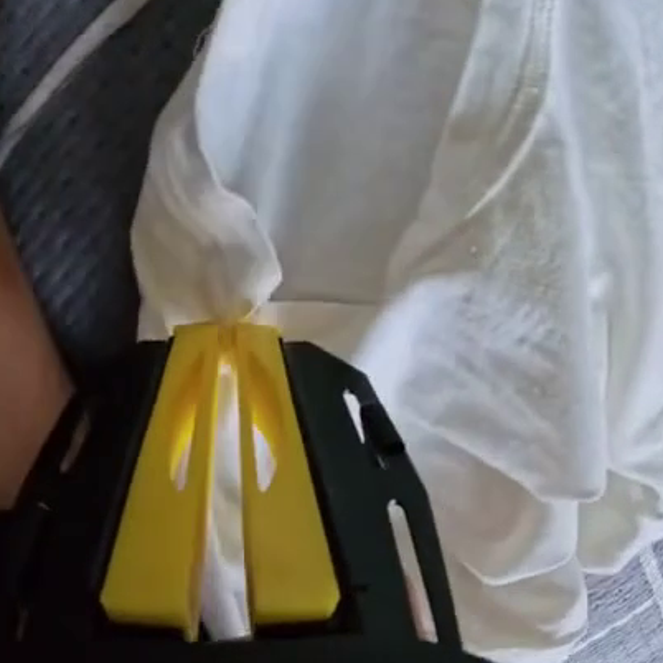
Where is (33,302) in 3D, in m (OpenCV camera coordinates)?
(-0.118, -0.012, 0.158)

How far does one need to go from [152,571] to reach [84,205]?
16.2cm

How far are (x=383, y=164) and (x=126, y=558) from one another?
15.1 centimetres

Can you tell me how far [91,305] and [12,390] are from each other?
0.184ft

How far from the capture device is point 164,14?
150 mm

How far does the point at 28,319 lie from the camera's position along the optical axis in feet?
0.495

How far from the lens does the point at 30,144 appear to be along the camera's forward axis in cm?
15.9

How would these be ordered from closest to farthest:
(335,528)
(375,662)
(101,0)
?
(375,662) → (335,528) → (101,0)

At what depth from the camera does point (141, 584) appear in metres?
0.057

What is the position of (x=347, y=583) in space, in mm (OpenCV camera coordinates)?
(3, 37, 63)

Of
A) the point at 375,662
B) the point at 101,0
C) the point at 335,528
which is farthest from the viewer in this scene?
the point at 101,0

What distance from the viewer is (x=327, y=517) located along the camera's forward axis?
73 mm

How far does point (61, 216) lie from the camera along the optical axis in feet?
0.558

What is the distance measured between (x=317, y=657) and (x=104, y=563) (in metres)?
0.034

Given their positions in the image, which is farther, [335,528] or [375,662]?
[335,528]

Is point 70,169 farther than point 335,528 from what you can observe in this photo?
Yes

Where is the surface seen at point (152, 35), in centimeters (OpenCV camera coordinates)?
(-6.7, -11.9, 15.2)

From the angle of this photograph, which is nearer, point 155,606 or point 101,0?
point 155,606

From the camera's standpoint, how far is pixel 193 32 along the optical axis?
6.08 inches

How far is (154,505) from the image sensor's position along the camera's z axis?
0.223 feet

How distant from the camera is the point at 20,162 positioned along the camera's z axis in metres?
0.161
